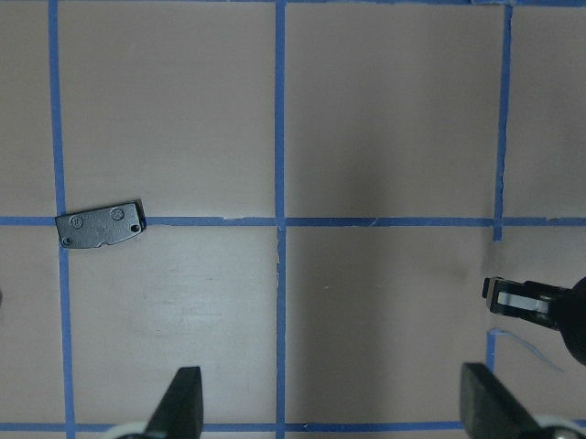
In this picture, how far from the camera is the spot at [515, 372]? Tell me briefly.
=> The spot at [515, 372] appears at a camera distance of 49.6 centimetres.
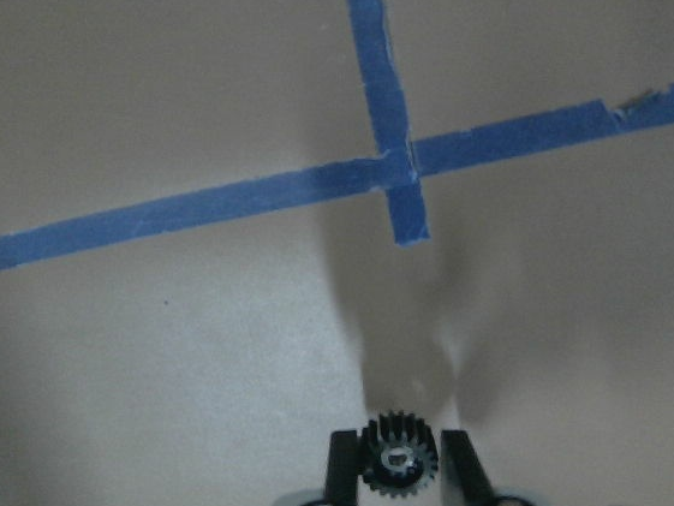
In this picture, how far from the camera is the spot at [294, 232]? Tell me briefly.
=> The spot at [294, 232] appears at a camera distance of 16.2 centimetres.
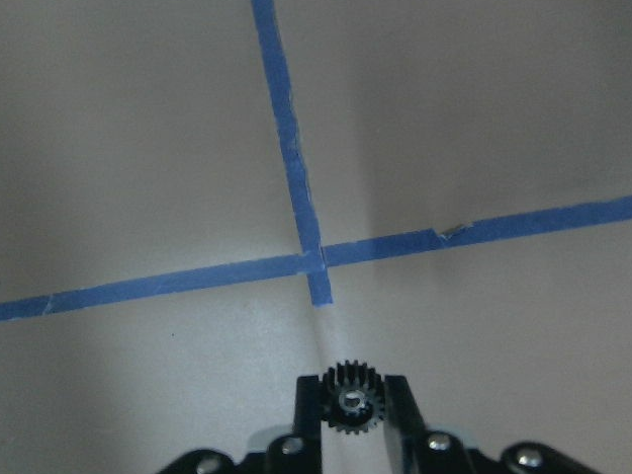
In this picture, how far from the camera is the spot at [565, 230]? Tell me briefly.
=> The spot at [565, 230] appears at a camera distance of 19.8 centimetres.
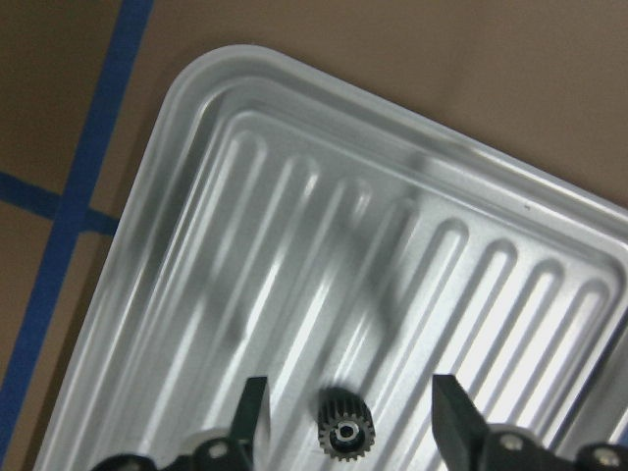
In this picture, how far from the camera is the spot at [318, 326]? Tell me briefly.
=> The spot at [318, 326] appears at a camera distance of 17.4 centimetres.
